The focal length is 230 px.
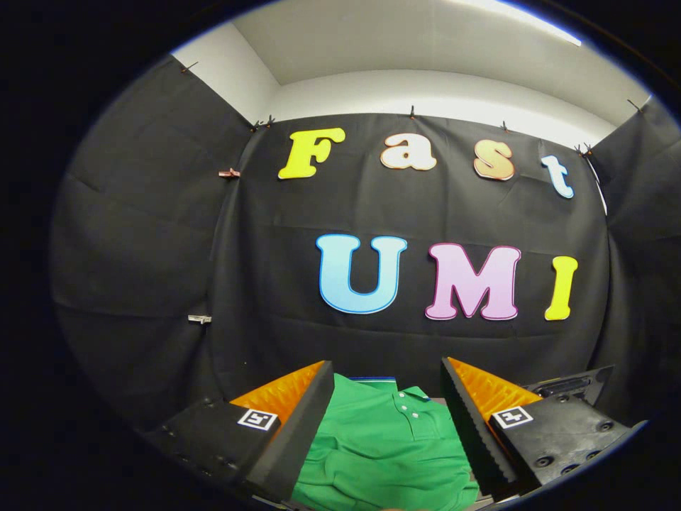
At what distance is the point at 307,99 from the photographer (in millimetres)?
1019

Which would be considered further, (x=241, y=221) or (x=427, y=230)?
(x=241, y=221)

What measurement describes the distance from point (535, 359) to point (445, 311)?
50.5 centimetres

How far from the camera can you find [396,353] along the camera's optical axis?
73.2 centimetres

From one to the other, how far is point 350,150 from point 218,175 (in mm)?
625

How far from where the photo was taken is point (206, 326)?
2.871 feet

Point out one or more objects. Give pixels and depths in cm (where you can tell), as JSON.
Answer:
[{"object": "green polo shirt", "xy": [383, 443]}, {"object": "small square black-and-white marker", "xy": [259, 419]}, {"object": "collar", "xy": [411, 391], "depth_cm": 31.6}, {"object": "slotted black bracket", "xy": [567, 387]}]

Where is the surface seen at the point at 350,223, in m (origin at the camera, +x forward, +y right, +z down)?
(0.842, 0.033, -0.137)

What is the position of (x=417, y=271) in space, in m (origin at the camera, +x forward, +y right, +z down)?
(0.766, 0.267, 0.064)

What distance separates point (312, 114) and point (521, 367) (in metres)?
1.689

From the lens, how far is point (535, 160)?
0.709 metres

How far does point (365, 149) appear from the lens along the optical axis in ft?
2.899

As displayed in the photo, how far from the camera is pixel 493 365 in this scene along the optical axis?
2.046ft

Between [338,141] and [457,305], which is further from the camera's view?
[338,141]

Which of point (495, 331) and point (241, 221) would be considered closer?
point (495, 331)

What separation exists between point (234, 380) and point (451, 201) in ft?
4.365

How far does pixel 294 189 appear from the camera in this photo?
91.4cm

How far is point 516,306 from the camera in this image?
647 mm
